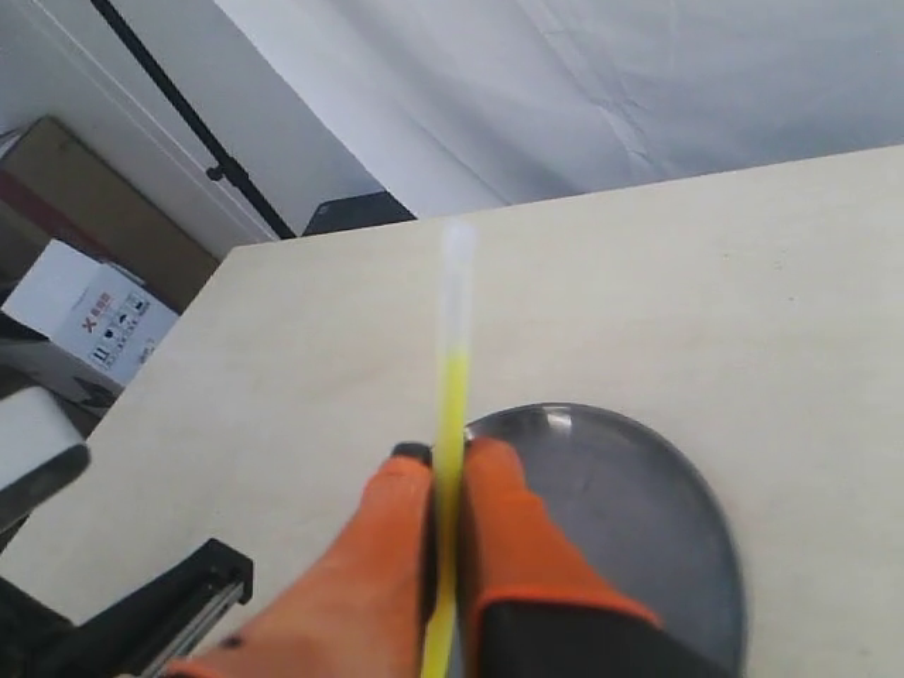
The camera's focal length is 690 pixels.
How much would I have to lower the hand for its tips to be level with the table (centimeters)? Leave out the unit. 26.9
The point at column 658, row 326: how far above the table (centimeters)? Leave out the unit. 0.0
